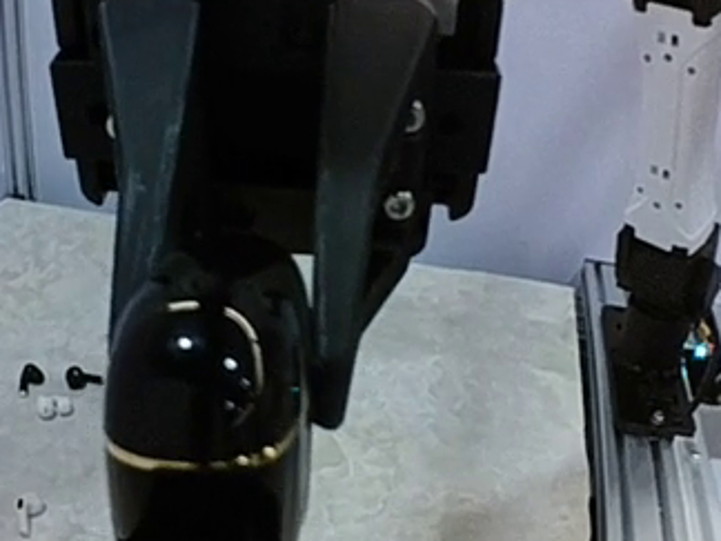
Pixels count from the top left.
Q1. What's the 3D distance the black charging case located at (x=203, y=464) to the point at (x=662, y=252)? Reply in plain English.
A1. The Euclidean distance from the black charging case located at (x=203, y=464) to the point at (x=662, y=252) measures 54.9 centimeters.

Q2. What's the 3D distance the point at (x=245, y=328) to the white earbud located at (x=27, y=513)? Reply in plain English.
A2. The Euclidean distance from the point at (x=245, y=328) to the white earbud located at (x=27, y=513) measures 43.5 centimeters.

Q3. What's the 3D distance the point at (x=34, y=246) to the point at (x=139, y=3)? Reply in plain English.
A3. The Euclidean distance from the point at (x=34, y=246) to the point at (x=139, y=3) measures 72.2 centimeters.

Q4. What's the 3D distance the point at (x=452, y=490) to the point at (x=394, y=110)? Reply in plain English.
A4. The Euclidean distance from the point at (x=452, y=490) to the point at (x=394, y=110) measures 43.2 centimeters.

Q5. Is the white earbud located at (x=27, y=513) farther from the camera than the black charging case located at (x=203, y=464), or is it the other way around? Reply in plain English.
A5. In terms of distance to the camera, between the white earbud located at (x=27, y=513) and the black charging case located at (x=203, y=464) the larger belongs to the white earbud.

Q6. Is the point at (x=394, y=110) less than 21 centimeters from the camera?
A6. Yes

